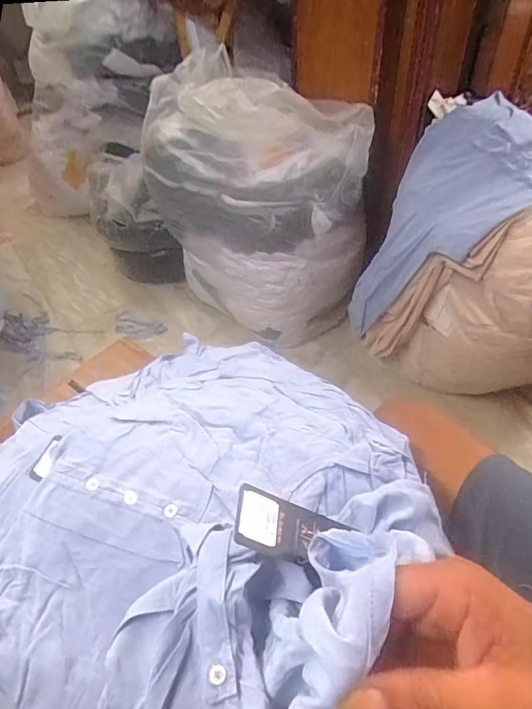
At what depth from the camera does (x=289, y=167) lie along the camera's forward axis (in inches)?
42.27

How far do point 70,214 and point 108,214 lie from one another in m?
0.486

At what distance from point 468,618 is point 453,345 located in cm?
99.0

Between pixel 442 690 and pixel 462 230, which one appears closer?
pixel 442 690

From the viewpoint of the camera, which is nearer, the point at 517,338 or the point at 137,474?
the point at 137,474

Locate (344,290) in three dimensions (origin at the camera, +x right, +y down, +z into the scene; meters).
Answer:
(0.229, -0.188, 1.395)

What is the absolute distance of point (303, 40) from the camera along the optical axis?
3.587 feet

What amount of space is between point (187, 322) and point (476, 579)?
1.350 metres

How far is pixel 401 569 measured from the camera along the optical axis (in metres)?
0.221

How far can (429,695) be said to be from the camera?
19.0cm

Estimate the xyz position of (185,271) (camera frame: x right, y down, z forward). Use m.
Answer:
(-0.256, -0.262, 1.505)

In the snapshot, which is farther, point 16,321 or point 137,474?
point 16,321

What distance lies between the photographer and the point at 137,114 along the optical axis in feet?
5.004

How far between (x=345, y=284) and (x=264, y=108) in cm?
54.9

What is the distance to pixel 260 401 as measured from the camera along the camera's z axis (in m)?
0.498

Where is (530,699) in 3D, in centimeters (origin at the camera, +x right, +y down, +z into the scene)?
(10.2, 13.3, 18.3)

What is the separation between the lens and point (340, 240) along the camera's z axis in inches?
49.02

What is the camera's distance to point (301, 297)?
1.271 meters

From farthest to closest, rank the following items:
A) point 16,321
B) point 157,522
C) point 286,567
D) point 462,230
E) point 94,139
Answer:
point 94,139 → point 16,321 → point 462,230 → point 157,522 → point 286,567

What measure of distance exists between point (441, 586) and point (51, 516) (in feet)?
1.078

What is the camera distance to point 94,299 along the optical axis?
1578 mm

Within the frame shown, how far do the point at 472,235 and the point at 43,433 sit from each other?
0.867 metres

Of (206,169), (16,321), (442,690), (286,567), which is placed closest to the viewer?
(442,690)
